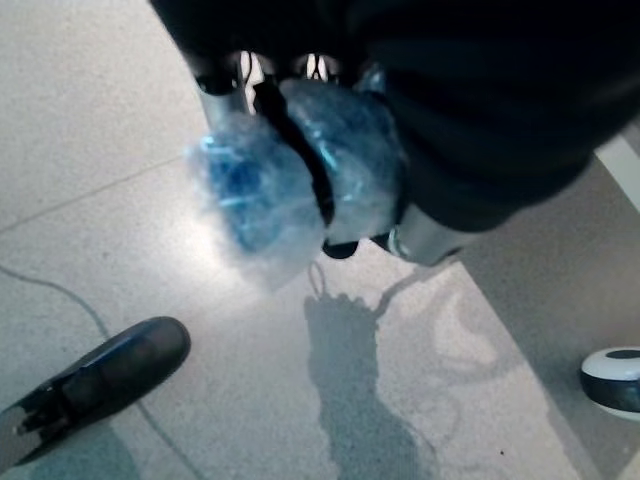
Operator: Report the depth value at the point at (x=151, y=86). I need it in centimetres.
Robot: 42.5
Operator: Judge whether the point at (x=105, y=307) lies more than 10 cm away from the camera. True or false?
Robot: true
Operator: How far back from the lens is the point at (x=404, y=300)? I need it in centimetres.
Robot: 41.1
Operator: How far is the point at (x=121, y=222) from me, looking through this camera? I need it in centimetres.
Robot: 37.8
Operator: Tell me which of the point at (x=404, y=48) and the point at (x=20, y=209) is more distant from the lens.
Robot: point at (x=20, y=209)
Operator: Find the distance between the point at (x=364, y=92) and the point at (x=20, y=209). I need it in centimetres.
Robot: 44.3
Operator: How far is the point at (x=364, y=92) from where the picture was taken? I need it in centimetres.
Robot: 12.5
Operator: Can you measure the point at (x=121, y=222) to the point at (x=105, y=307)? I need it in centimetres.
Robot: 10.1
